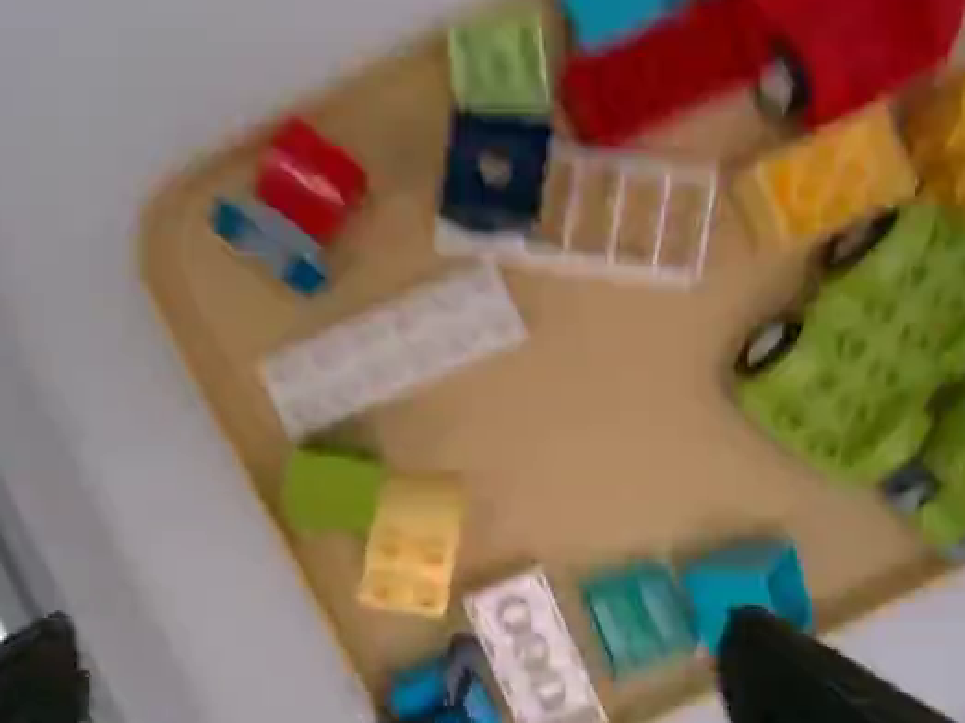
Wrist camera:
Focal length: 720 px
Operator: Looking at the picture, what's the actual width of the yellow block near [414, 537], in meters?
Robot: I'd say 0.033m.
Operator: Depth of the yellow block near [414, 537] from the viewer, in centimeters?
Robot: Somewhere near 27.0cm.
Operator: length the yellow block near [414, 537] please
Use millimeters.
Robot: It's 52mm long.
